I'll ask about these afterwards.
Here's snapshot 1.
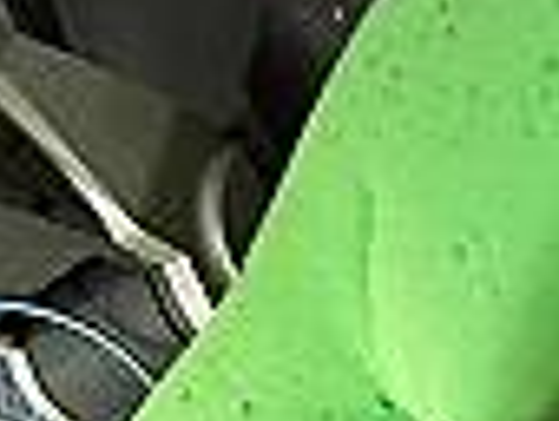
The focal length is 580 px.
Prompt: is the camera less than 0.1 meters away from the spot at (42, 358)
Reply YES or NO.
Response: NO

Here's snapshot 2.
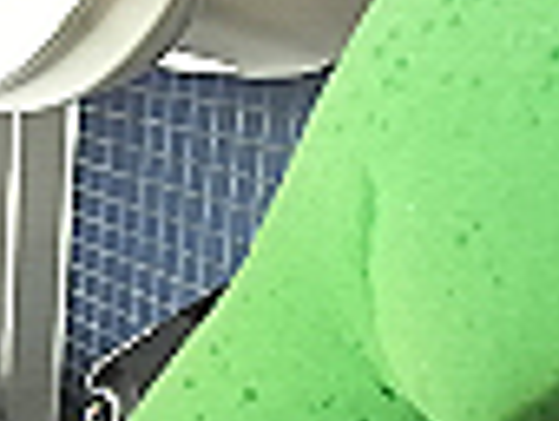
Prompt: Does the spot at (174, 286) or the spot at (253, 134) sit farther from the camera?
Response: The spot at (174, 286)

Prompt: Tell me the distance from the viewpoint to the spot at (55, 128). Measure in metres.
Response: 1.124 meters

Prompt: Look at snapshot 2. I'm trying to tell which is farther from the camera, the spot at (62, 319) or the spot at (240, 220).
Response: The spot at (62, 319)

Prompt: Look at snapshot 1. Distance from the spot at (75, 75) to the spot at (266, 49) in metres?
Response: 0.087 meters

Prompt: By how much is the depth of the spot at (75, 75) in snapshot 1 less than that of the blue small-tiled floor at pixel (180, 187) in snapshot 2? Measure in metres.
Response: 0.729 meters

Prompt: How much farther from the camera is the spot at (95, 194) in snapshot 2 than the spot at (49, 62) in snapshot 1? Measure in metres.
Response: 0.875 meters

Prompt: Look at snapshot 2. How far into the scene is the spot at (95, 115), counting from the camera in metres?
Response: 1.102 meters

